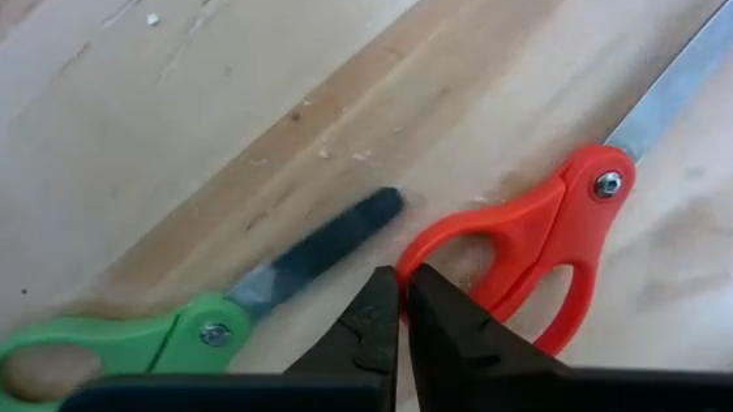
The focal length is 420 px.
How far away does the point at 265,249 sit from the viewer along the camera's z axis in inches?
4.11

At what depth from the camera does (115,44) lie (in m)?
0.081

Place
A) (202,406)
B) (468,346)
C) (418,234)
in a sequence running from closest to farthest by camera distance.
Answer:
(202,406) → (468,346) → (418,234)

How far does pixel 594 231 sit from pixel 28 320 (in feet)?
0.474

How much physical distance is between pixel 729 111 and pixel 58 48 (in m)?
0.157

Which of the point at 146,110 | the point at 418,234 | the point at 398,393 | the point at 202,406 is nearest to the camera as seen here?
the point at 202,406

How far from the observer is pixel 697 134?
0.112 meters

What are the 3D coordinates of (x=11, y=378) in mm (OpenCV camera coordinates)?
(-93, 45, 107)

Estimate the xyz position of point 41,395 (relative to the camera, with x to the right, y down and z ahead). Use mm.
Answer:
(-87, 51, 110)

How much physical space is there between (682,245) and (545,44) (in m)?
0.080

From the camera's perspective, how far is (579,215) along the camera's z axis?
10.6 centimetres

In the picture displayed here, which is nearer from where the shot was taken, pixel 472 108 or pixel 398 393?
pixel 472 108

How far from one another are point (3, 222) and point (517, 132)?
0.119 metres

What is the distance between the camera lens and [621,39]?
0.318 feet

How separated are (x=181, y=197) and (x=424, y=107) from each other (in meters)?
0.059

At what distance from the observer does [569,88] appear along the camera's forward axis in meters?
0.100

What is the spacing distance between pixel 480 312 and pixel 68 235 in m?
0.092

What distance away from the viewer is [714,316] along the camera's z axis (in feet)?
0.471

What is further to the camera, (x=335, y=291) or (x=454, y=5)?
(x=335, y=291)

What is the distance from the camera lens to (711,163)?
0.117 m

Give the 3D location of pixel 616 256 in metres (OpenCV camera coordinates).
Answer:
(0.074, 0.015, 0.126)

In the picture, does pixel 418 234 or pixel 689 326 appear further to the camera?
pixel 689 326

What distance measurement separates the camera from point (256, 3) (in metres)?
0.082
